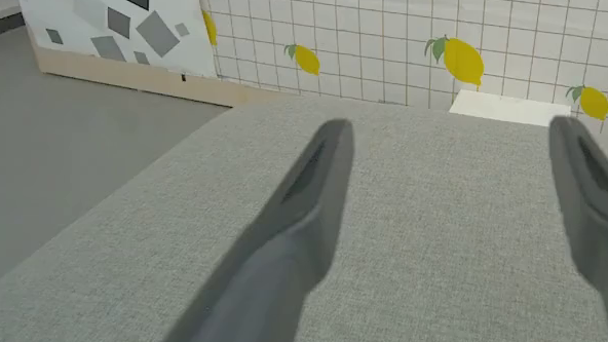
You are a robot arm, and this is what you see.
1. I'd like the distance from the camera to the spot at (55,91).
146.7 cm.
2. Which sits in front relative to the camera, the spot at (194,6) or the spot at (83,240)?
The spot at (83,240).
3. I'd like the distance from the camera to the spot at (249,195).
37.8 cm.
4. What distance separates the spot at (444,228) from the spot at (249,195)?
13.8 cm.
